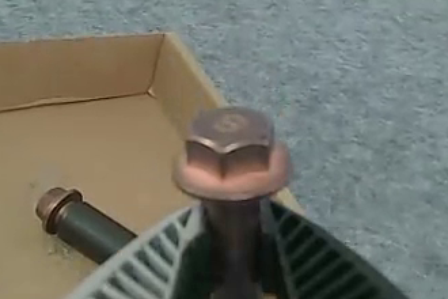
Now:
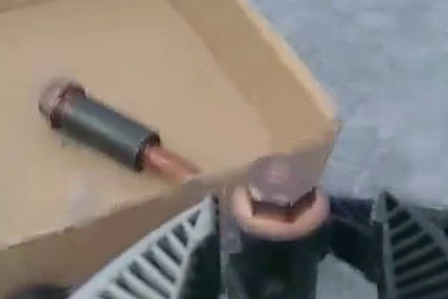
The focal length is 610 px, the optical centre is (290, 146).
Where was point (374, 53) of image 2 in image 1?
[353, 184]
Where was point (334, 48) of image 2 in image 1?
[317, 176]
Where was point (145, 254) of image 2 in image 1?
on the gripper
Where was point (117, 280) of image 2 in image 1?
on the gripper
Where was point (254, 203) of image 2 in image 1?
moved
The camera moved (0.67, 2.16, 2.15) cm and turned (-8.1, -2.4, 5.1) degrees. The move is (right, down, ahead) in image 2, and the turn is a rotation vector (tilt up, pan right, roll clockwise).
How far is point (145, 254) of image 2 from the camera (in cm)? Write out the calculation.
In image 1: it moves with the camera, so can't triangulate
Depth by eye ~ 10.5 cm
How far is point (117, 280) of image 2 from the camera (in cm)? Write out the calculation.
In image 1: it moves with the camera, so can't triangulate
Depth by eye ~ 9.8 cm
